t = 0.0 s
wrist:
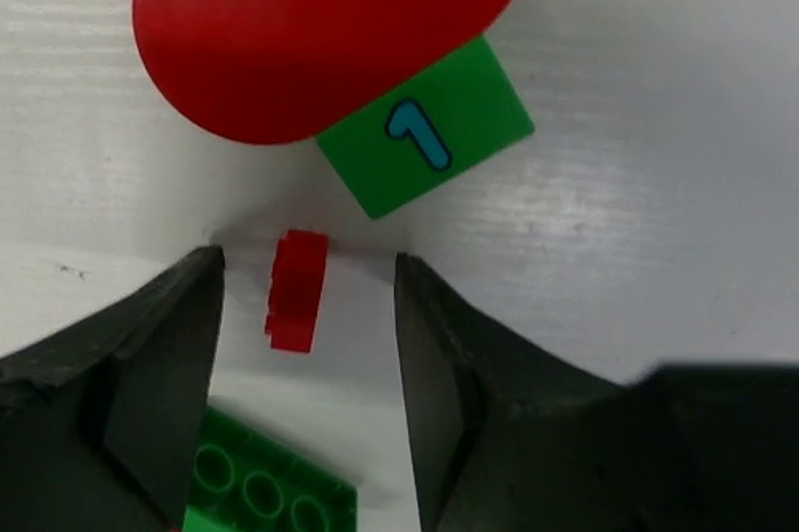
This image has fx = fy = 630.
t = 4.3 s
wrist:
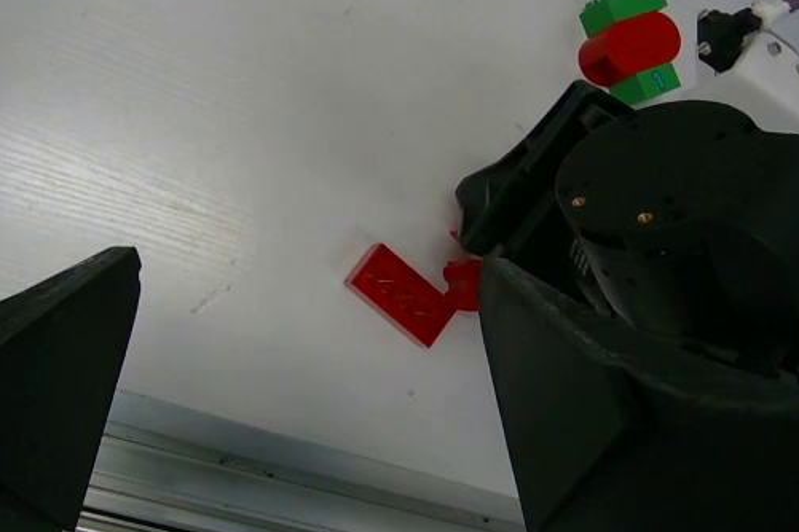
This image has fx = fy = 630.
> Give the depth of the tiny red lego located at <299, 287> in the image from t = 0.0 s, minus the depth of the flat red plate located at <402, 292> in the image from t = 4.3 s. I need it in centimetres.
-24.1 centimetres.
